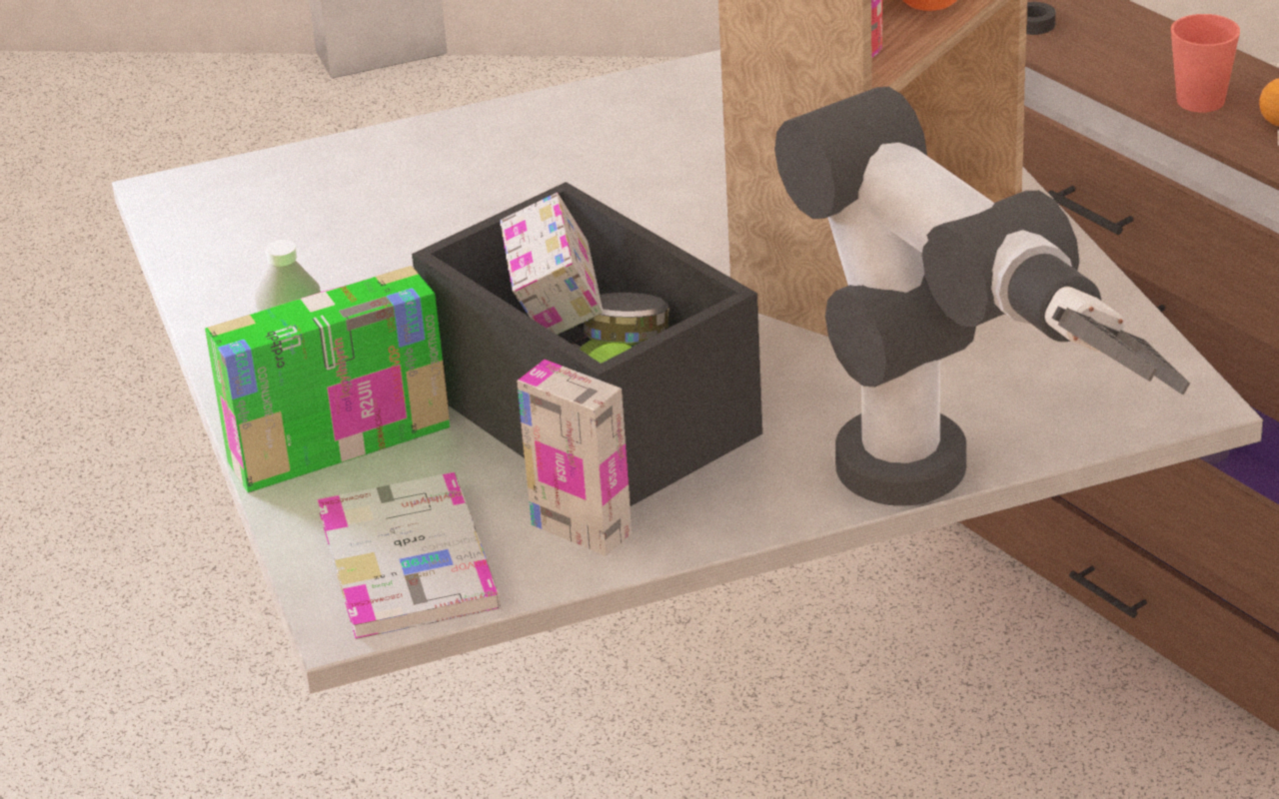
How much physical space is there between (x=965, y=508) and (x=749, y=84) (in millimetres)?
488

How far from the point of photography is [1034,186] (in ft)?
10.535

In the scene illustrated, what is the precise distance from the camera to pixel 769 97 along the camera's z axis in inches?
112.63

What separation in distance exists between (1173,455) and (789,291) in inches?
17.54

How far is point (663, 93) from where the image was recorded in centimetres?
343.7

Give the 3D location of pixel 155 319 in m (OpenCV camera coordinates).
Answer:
(-0.792, -0.132, 4.618)

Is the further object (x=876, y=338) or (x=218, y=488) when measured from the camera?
(x=218, y=488)

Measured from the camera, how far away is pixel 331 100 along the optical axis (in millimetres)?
5192

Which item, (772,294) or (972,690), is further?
(972,690)

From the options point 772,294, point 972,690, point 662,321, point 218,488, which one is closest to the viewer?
point 662,321

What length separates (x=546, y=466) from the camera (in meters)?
2.684

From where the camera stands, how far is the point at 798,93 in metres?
2.835

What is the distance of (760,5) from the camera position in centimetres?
280.6

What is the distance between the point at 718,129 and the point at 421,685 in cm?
93.8

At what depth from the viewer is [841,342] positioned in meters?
2.688

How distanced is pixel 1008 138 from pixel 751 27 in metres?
0.422

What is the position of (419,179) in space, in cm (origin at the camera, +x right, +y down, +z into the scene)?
(-25.8, -25.8, 330.0)
